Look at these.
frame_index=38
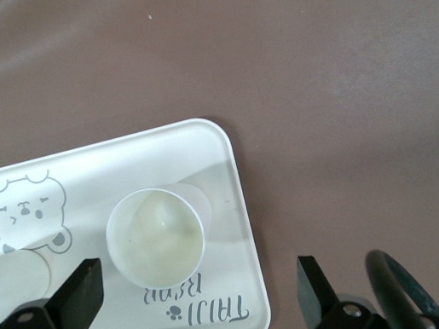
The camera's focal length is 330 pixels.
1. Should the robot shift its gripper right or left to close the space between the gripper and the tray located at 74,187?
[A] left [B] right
[A] left
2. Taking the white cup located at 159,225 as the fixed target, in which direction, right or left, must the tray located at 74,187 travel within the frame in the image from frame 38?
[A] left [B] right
[B] right
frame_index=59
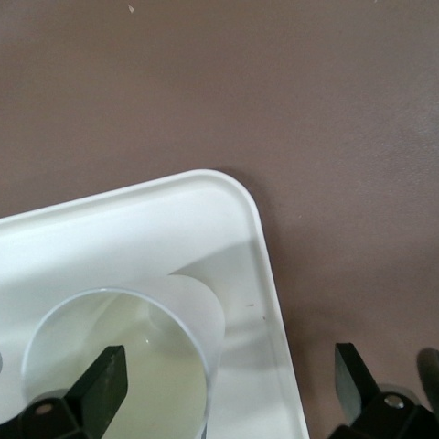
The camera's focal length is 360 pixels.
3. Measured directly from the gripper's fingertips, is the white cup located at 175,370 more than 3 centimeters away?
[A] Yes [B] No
[A] Yes
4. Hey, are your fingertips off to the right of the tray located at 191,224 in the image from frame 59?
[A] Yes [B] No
[A] Yes
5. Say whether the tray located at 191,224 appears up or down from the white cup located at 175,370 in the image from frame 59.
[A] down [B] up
[B] up
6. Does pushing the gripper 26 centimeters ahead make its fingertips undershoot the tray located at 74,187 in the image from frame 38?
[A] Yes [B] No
[B] No
